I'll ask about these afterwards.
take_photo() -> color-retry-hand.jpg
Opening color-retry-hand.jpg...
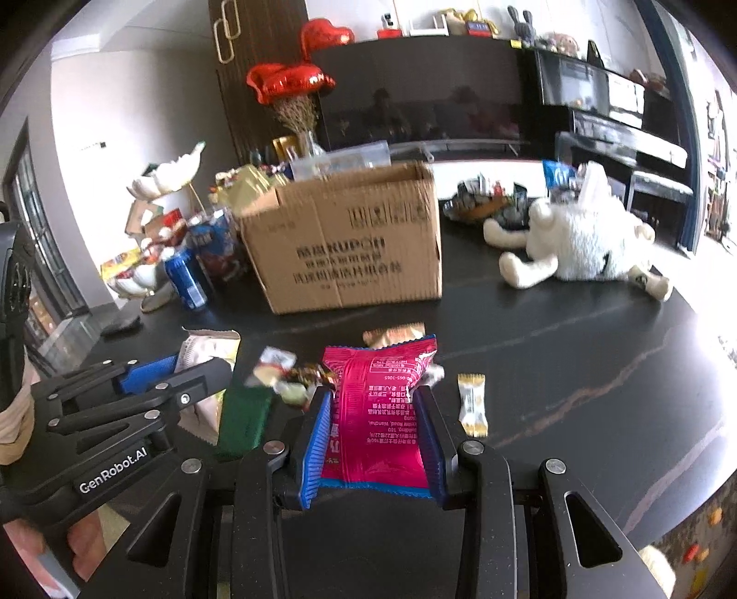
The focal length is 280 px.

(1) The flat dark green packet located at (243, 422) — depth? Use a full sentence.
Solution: Along the camera's viewing axis, the flat dark green packet located at (243, 422) is 0.248 meters out.
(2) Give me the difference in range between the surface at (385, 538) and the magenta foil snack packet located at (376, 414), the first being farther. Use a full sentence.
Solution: From the viewpoint, the surface at (385, 538) is farther than the magenta foil snack packet located at (376, 414) by approximately 0.052 meters.
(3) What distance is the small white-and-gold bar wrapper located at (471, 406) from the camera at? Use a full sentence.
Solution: The small white-and-gold bar wrapper located at (471, 406) has a depth from the camera of 0.226 meters.
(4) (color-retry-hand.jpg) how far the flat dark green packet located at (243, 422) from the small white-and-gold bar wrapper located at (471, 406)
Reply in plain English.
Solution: Straight-line distance, the flat dark green packet located at (243, 422) to the small white-and-gold bar wrapper located at (471, 406): 0.216 meters.
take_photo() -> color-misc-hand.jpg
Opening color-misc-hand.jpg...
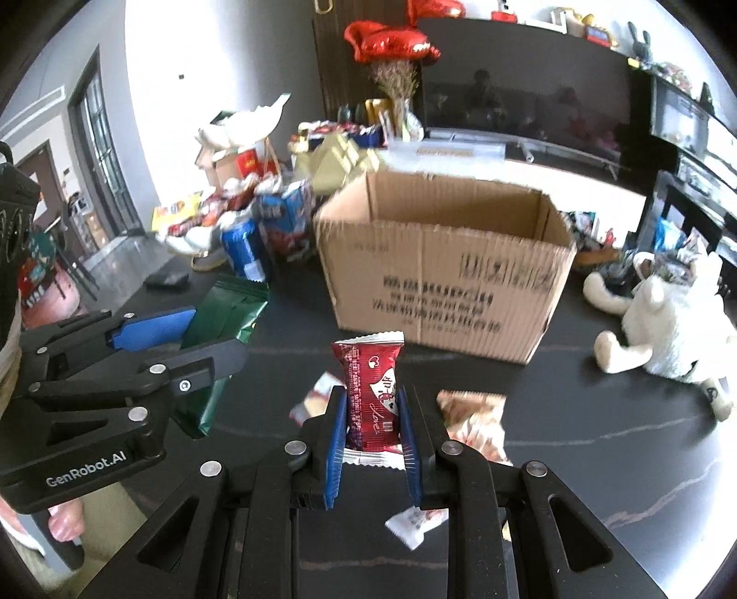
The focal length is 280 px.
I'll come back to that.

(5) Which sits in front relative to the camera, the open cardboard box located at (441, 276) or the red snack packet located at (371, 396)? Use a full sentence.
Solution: Of the open cardboard box located at (441, 276) and the red snack packet located at (371, 396), the camera is closer to the red snack packet.
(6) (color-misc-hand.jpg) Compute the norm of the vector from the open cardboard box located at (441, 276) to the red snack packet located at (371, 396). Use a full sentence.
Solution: The open cardboard box located at (441, 276) and the red snack packet located at (371, 396) sit about 0.157 meters from each other.
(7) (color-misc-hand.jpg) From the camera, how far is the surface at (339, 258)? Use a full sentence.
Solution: The camera is separated from the surface at (339, 258) by 0.266 meters.
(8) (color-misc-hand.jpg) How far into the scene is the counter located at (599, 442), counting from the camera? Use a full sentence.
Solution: The z-distance from the camera to the counter located at (599, 442) is 0.201 meters.
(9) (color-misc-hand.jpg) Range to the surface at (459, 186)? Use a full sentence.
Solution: The surface at (459, 186) sits 0.310 meters from the camera.
